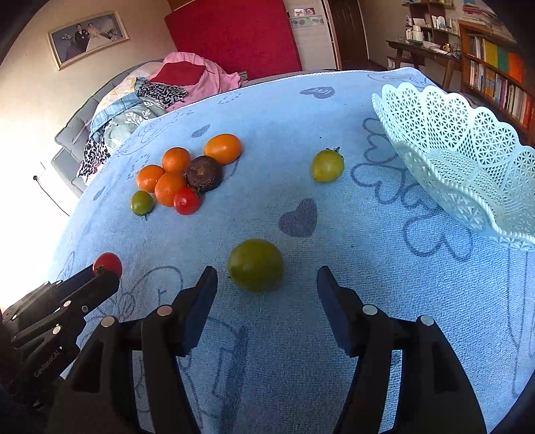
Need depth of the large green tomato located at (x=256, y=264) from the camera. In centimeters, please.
around 11.6 centimeters
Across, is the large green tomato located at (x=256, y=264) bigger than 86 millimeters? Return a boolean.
false
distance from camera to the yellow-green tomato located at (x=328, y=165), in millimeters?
around 158 millimeters
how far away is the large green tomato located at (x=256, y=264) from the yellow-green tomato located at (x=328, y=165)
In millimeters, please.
around 99 millimeters
